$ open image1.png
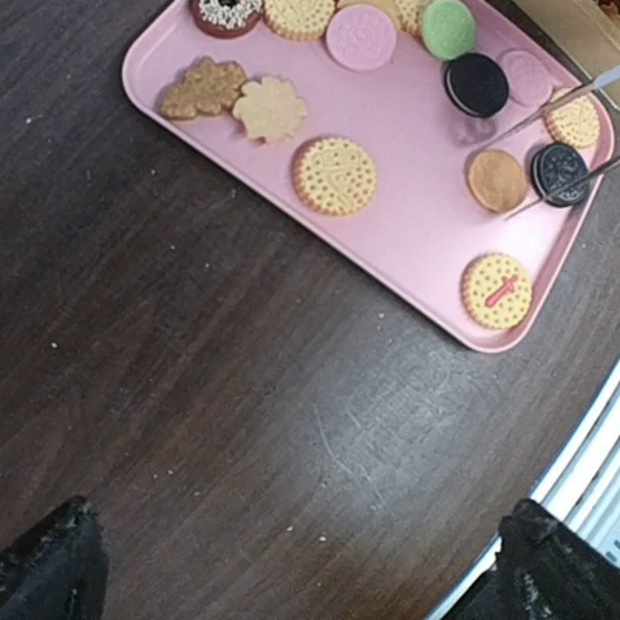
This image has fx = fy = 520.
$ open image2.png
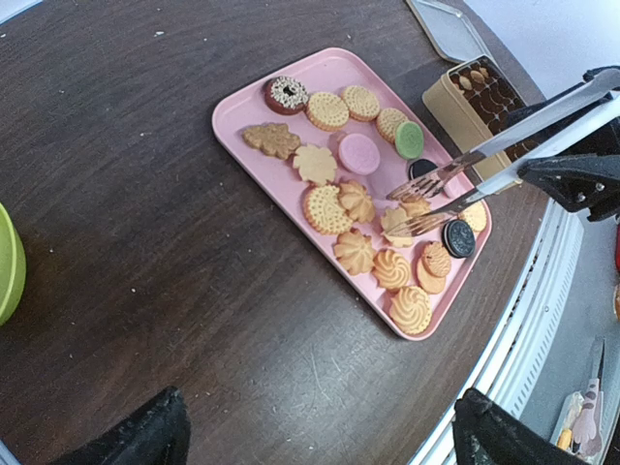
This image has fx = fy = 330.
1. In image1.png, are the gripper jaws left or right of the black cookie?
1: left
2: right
1
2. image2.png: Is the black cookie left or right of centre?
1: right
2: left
1
